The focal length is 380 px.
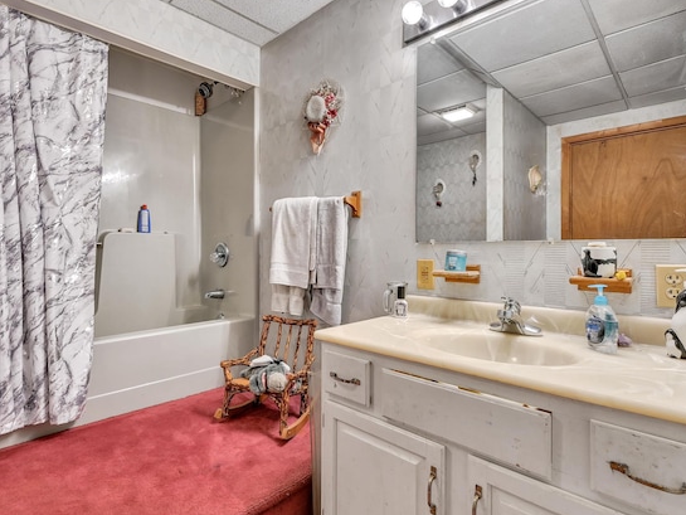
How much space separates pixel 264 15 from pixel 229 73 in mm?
398

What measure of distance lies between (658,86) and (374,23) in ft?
4.00

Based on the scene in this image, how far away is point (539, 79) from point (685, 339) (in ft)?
3.05

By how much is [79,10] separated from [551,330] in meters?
2.45

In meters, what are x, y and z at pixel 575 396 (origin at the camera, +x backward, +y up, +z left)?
(-0.75, -0.27, -0.45)

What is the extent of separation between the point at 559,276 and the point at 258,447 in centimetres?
138

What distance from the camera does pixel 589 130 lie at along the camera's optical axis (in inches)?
50.3

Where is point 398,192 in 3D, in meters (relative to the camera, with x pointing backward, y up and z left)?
(-1.78, 0.30, -0.25)

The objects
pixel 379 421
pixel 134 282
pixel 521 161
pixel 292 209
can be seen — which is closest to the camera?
pixel 379 421

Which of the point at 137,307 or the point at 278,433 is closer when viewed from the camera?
the point at 278,433

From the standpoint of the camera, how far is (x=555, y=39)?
1.36m

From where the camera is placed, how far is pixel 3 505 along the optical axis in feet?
3.96

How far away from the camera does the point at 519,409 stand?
83 cm

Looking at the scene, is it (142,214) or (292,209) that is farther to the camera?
(142,214)

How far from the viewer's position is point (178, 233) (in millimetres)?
2939

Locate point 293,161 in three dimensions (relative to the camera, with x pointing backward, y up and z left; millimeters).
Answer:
(-2276, 575, 302)

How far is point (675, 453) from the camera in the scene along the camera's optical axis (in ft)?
2.21

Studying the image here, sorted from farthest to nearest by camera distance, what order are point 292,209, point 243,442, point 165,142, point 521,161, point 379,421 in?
1. point 165,142
2. point 292,209
3. point 243,442
4. point 521,161
5. point 379,421

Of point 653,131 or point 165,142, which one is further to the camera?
point 165,142

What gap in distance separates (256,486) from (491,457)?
882mm

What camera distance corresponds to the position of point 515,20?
1442 millimetres

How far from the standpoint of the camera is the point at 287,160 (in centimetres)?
232

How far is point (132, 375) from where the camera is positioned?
1.98 m
